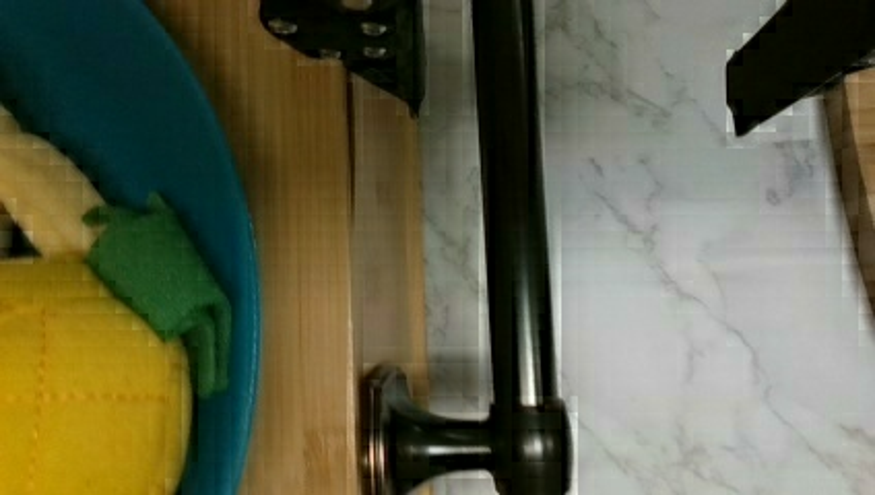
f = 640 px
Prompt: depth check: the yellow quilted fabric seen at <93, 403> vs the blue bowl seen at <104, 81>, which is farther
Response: blue bowl

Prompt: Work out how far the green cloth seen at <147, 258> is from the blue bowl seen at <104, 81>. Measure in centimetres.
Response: 5.9

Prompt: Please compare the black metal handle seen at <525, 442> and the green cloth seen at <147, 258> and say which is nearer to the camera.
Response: green cloth

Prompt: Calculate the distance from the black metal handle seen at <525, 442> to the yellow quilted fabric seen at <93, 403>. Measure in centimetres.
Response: 12.6

